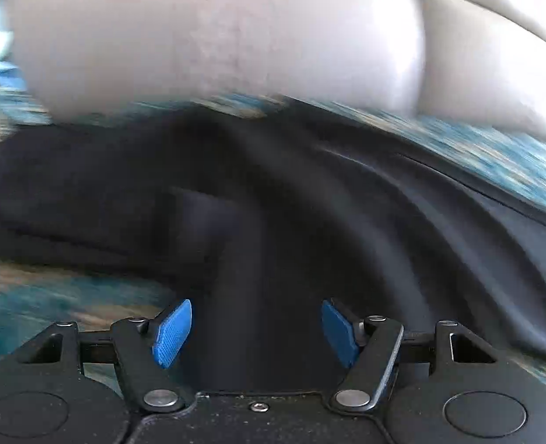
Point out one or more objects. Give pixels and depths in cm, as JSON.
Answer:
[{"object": "black pants", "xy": [269, 219], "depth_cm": 25.2}, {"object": "teal paisley sofa cover", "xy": [10, 298], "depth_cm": 20.0}]

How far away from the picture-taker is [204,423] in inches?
2.04

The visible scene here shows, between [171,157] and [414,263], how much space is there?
0.794 ft

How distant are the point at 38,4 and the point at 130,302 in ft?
1.546

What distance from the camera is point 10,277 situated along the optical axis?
0.214 metres

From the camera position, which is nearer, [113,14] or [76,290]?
[76,290]

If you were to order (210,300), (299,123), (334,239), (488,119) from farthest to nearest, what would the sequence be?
(488,119) → (299,123) → (334,239) → (210,300)

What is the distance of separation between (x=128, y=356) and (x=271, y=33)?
17.38 inches

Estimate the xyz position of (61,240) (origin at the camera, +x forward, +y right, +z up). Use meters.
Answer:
(0.231, -0.175, -0.015)

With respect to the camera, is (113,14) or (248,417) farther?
(113,14)

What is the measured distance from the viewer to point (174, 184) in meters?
0.284

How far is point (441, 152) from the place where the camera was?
401 millimetres

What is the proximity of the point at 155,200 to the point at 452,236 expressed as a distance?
26.2 centimetres

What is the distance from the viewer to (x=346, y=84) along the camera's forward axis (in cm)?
47.0

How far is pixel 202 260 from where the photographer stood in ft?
0.724

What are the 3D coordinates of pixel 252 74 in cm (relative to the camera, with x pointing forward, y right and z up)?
(42.7, -2.8, 20.6)

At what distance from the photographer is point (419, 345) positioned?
89 millimetres

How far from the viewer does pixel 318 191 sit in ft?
0.933
